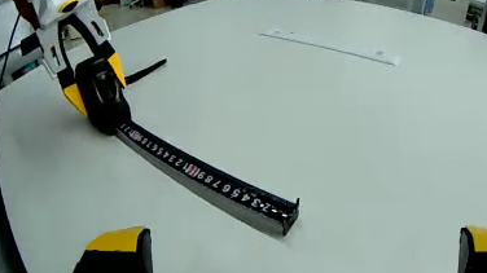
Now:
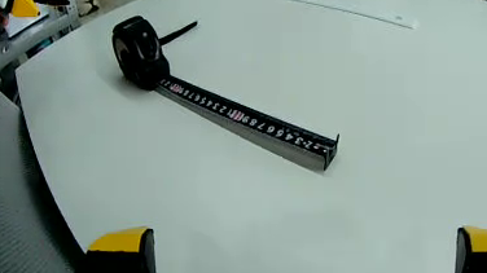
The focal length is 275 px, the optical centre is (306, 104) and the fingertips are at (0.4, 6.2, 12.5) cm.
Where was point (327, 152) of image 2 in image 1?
[286, 217]
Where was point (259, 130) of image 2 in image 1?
[214, 188]
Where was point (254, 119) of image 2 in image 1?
[210, 176]
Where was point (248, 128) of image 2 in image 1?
[202, 186]
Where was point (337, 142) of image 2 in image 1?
[297, 206]
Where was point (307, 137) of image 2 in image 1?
[265, 199]
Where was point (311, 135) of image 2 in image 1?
[269, 196]
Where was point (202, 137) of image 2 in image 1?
[159, 192]
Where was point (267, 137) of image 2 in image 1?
[222, 197]
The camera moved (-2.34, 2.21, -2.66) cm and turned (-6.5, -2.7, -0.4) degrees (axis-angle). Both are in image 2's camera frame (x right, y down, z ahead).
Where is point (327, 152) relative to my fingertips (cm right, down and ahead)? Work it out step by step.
In image 1: (286, 217)
Lens distortion: too large to triangulate
Depth by eye ≈ 22.4 cm
Right of the camera = (x − centre x) × depth ÷ focal length = (327 − 306) × 22.4 ÷ 275 = 1.7 cm
Down from the camera = (y − centre y) × depth ÷ focal length = (152 − 104) × 22.4 ÷ 275 = 3.9 cm
From the fingertips = (right, down, depth) − fingertips = (1.7, 3.9, 22.4) − (0.4, 6.2, 12.5) = (1.3, -2.3, 9.9) cm
Between the fingers? no
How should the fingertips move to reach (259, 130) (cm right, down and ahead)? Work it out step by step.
In image 1: (214, 188)
Lens distortion: too large to triangulate
Depth by eye ≈ 25.1 cm
Right of the camera = (x − centre x) × depth ÷ focal length = (259 − 306) × 25.1 ÷ 275 = -4.3 cm
Down from the camera = (y − centre y) × depth ÷ focal length = (130 − 104) × 25.1 ÷ 275 = 2.4 cm
From the fingertips = (right, down, depth) − fingertips = (-4.3, 2.4, 25.1) − (0.4, 6.2, 12.5) = (-4.7, -3.8, 12.6) cm
Between the fingers? no
